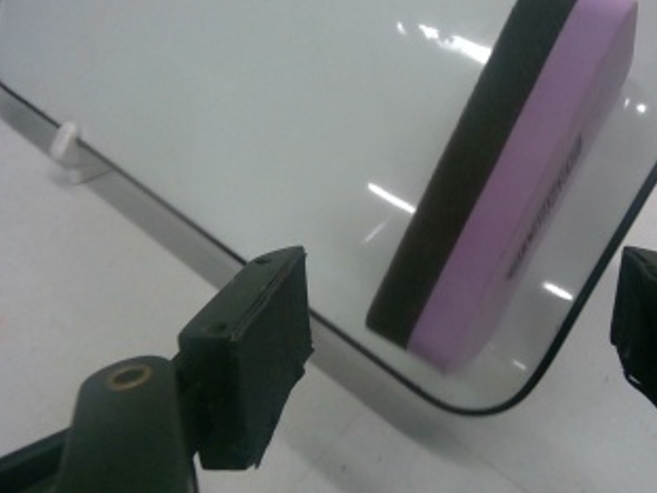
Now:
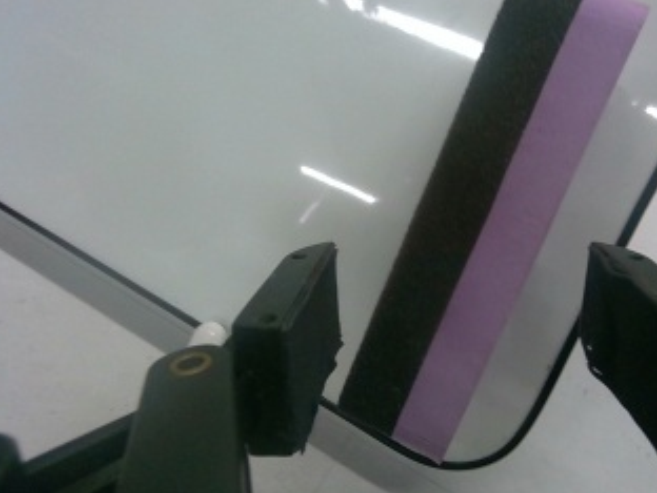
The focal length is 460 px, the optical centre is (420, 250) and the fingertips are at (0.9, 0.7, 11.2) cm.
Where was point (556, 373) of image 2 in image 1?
[558, 346]
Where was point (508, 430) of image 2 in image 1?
[515, 384]
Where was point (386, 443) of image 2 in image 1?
[411, 388]
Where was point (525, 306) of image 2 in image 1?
[528, 290]
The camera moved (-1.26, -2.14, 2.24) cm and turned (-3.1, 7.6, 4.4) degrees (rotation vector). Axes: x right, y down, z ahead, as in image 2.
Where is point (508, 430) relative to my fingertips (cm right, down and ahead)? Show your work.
Match in image 1: (515, 384)
Lens distortion: small
With the camera's turn undone = (515, 384) rotated by (3.1, -7.6, -4.4) degrees = (461, 350)
Parallax in y = 350 − 430 = -80 px
Pixels from centre = 350 − 250 = 100 px
Depth = (focal length × move down − pixels from centre × move ahead) ÷ parallax = (460 × (-2.14) − 100 × 2.24) ÷ (-80) = (-984.4 − 224) ÷ (-80) = -1208.4 ÷ (-80) = 15.1 cm
Right of the camera = (x − centre x) × depth ÷ focal length = (508 − 420) × 15.1 ÷ 460 = 2.9 cm
Down from the camera = (y − centre y) × depth ÷ focal length = (430 − 250) × 15.1 ÷ 460 = 5.9 cm
Offset = (right, down, depth) − fingertips = (2.9, 5.9, 15.1) − (0.9, 0.7, 11.2) = (2.0, 5.2, 3.9) cm
Would closing now pinch that exact spot? no
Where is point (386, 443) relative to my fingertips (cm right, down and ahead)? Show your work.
Match in image 1: (411, 388)
Lens distortion: small
With the camera's turn undone = (411, 388) rotated by (3.1, -7.6, -4.4) degrees = (360, 365)
Parallax in y = 365 − 443 = -78 px
Pixels from centre = 365 − 250 = 115 px
Depth = (focal length × move down − pixels from centre × move ahead) ÷ parallax = (460 × (-2.14) − 115 × 2.24) ÷ (-78) = (-984.4 − 257.6) ÷ (-78) = -1242 ÷ (-78) = 15.9 cm
Right of the camera = (x − centre x) × depth ÷ focal length = (386 − 420) × 15.9 ÷ 460 = -1.2 cm
Down from the camera = (y − centre y) × depth ÷ focal length = (443 − 250) × 15.9 ÷ 460 = 6.7 cm
Offset = (right, down, depth) − fingertips = (-1.2, 6.7, 15.9) − (0.9, 0.7, 11.2) = (-2.1, 6.0, 4.7) cm
Would closing now pinch that exact spot? no
